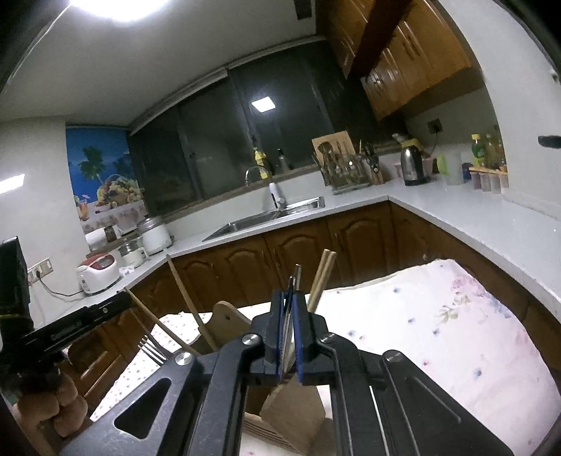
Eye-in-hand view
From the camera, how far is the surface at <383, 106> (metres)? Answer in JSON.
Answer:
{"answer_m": 1.222}
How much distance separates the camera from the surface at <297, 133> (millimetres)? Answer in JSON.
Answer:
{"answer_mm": 1675}
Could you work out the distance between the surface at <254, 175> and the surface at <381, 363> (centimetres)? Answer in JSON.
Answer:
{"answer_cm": 181.8}
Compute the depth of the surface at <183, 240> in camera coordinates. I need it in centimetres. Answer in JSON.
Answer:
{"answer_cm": 179.8}
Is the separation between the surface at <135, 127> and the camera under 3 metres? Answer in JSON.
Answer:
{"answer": true}
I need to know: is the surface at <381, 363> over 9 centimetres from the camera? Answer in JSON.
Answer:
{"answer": false}
